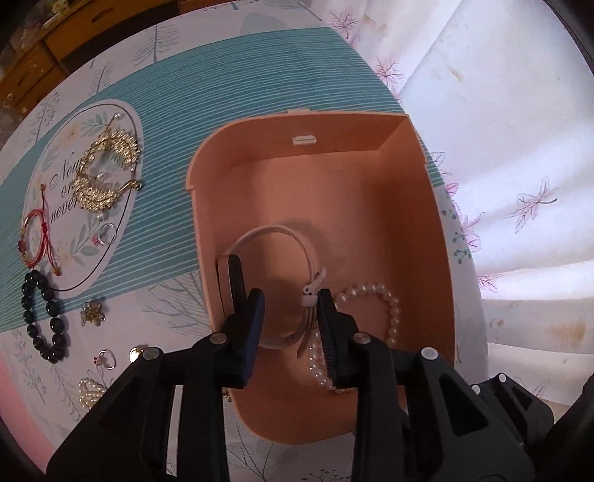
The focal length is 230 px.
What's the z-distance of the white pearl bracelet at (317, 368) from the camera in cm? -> 12.9 centimeters.
